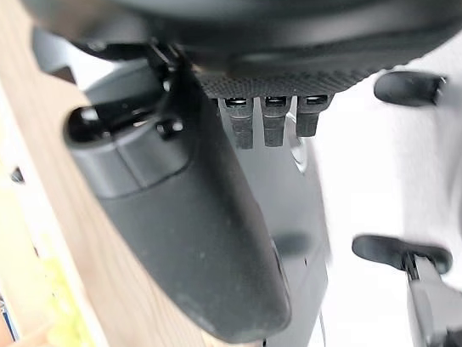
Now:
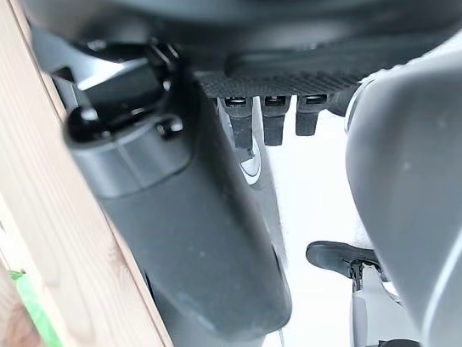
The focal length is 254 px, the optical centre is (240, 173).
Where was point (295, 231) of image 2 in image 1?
[340, 224]
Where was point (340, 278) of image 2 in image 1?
[392, 270]
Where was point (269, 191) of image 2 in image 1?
[314, 182]
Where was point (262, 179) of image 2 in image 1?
[309, 169]
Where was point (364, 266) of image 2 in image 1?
[417, 258]
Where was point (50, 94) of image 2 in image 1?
hidden
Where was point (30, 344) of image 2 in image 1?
hidden
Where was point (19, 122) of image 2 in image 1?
hidden
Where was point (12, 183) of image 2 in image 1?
hidden
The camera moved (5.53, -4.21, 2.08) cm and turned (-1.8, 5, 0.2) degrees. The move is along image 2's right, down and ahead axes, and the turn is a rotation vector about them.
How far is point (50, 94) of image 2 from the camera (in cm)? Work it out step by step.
In image 1: hidden, so can't triangulate
Estimated depth: about 23.6 cm
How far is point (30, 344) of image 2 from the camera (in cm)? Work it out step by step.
In image 1: hidden, so can't triangulate
Estimated depth: about 17.7 cm
